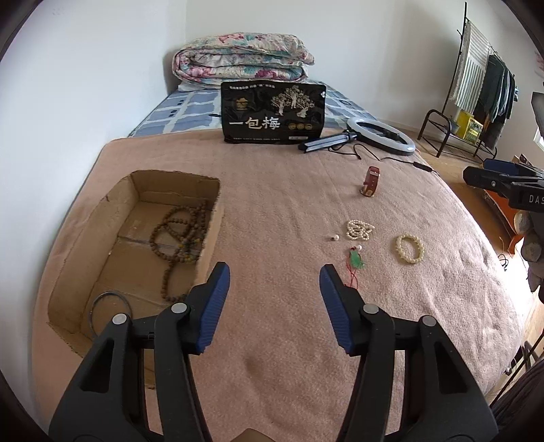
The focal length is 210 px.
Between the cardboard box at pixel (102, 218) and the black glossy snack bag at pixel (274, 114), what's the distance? 15.4 inches
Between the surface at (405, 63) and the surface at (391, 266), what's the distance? 80.4 inches
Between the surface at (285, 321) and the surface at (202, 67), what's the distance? 44.2 inches
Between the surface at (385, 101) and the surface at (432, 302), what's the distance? 77.1 inches
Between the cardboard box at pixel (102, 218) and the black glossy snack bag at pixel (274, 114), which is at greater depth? the black glossy snack bag
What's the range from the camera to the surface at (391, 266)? 10.4 inches
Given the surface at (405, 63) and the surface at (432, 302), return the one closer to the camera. the surface at (432, 302)
